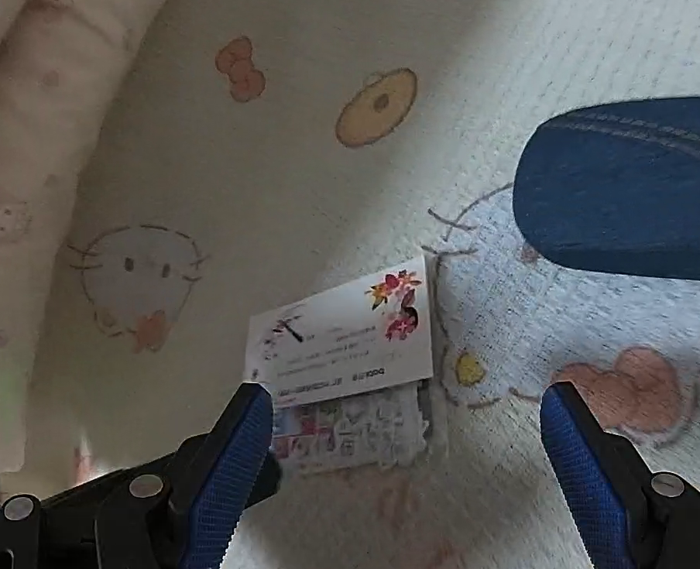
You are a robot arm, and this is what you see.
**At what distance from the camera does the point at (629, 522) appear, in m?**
About 0.063 metres from the camera.

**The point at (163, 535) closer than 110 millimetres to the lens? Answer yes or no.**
Yes

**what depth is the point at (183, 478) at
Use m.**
That's 0.081 metres.

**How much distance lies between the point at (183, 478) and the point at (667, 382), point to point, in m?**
That's roughly 0.138 metres.

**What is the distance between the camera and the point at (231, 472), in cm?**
9.2 centimetres.

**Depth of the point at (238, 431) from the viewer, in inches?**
The camera is 3.8 inches from the point at (238, 431).

